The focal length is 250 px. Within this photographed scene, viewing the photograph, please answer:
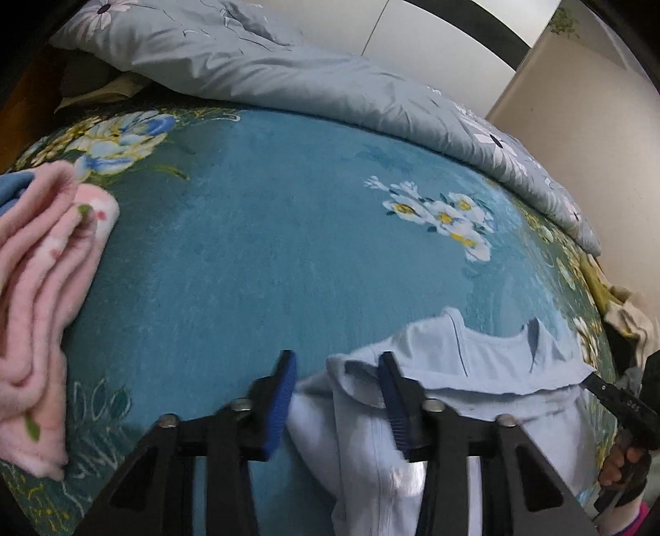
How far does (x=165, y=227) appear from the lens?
0.550 ft

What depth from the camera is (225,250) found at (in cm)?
17.5

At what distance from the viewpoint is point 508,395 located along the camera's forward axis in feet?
0.568

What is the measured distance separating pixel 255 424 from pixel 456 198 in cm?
39.3

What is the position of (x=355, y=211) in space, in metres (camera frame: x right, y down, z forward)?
(0.022, -0.079, 0.244)

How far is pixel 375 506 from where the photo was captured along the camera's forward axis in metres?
0.092

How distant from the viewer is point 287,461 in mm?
116

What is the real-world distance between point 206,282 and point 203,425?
4.37 inches

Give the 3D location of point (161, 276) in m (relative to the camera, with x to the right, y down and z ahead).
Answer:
(-0.120, -0.010, 0.148)

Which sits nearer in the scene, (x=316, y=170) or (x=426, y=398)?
(x=426, y=398)

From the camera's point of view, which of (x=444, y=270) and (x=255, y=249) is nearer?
(x=255, y=249)

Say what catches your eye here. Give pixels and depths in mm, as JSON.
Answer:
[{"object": "teal floral bed", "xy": [256, 256], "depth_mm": 182}, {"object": "pale blue shirt", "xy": [487, 371], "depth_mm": 185}]

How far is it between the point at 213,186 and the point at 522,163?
0.688 meters

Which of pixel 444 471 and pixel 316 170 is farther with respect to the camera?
pixel 316 170

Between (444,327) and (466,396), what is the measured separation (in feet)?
0.187

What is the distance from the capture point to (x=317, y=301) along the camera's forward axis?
7.01 inches

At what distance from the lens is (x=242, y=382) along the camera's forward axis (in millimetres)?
134

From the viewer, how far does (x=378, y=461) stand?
0.346ft
